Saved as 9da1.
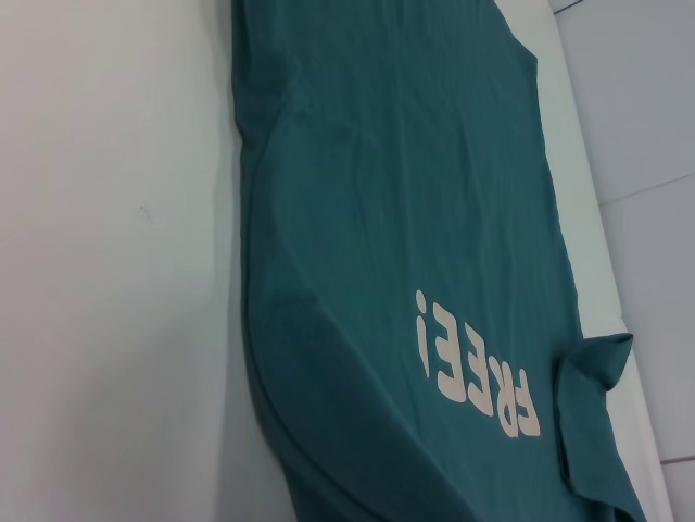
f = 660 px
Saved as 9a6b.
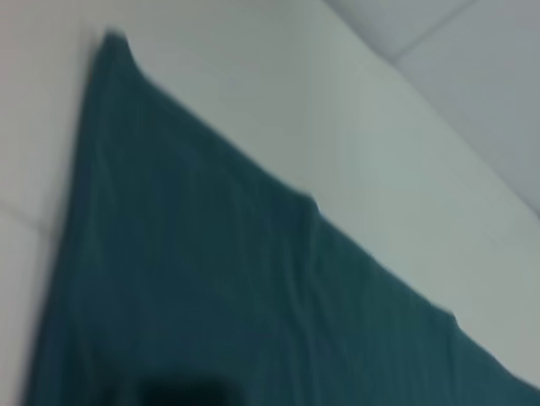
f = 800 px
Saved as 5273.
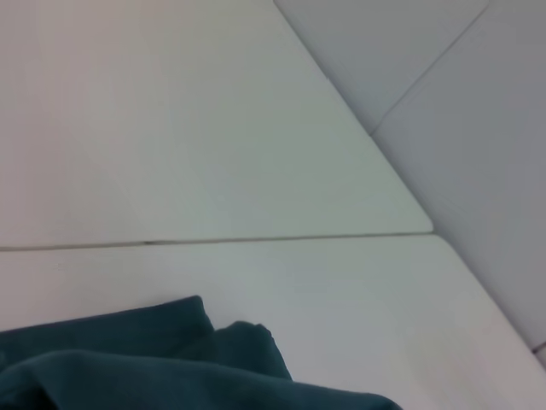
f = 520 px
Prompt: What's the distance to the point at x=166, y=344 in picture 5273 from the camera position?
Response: ~33.3 cm.

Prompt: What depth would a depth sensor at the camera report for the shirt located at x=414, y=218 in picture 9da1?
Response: ~38.4 cm.

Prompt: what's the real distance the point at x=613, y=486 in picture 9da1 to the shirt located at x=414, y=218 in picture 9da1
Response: ~29.0 cm.

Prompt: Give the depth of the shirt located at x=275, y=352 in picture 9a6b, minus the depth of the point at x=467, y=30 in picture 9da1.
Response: -17.1 cm.

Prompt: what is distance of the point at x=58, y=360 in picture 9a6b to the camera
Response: ~31.3 cm.

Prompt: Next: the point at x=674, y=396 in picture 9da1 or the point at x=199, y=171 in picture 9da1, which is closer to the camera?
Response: The point at x=199, y=171 in picture 9da1.

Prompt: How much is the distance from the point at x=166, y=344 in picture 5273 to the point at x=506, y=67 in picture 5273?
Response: ~54.6 cm.

